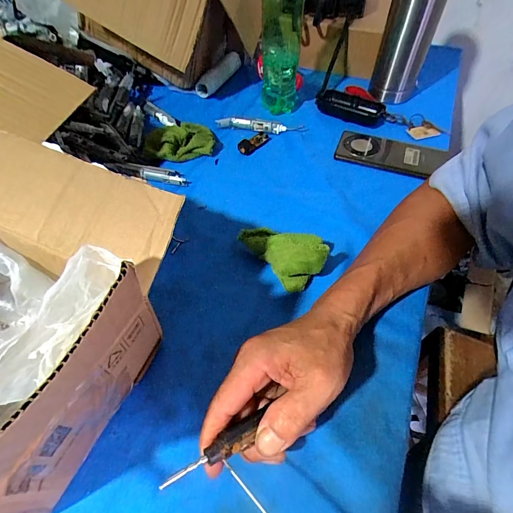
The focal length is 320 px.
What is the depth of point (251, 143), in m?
0.497
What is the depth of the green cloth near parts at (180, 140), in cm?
49.2
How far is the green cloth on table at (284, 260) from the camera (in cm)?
35.3
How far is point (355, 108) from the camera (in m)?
0.545
